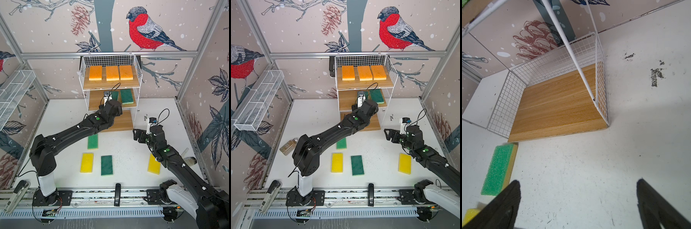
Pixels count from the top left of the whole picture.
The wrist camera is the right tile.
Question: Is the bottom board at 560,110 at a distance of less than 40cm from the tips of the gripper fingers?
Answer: yes

